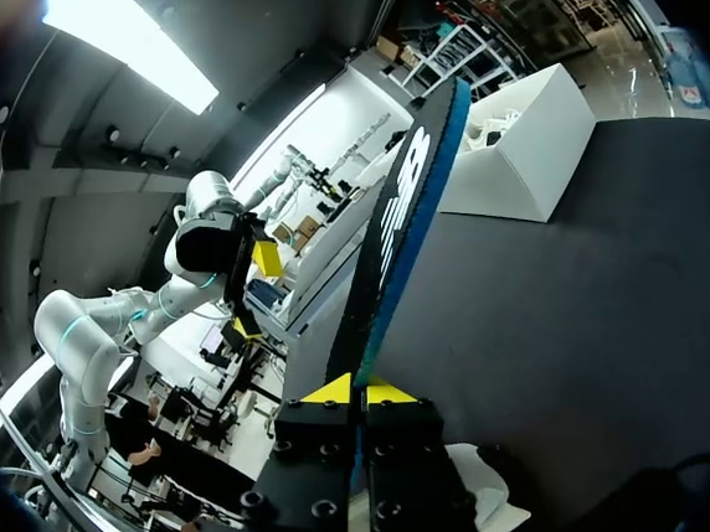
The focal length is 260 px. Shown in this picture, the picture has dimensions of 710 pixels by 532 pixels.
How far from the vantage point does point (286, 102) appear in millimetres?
3952

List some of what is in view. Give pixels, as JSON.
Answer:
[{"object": "insole", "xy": [404, 210]}]

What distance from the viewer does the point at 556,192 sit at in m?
0.29

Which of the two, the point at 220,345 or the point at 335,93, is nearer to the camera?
the point at 335,93

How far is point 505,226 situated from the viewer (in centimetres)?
38.0

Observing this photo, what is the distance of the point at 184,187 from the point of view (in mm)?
3445

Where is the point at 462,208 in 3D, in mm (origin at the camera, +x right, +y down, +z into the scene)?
(227, -124, 513)

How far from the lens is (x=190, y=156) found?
11.599 ft

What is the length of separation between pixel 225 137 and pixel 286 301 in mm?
3477

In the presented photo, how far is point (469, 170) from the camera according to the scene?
359 millimetres

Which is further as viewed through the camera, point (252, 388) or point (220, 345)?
point (220, 345)

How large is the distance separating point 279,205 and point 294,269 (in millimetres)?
2251

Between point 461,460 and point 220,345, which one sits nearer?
point 461,460

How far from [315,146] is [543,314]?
483.0 cm

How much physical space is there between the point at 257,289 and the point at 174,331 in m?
3.25

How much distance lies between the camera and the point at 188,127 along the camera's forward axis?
9.394 feet

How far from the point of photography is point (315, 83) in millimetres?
3934

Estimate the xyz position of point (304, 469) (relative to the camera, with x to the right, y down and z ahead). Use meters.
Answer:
(-0.014, 0.057, 0.055)
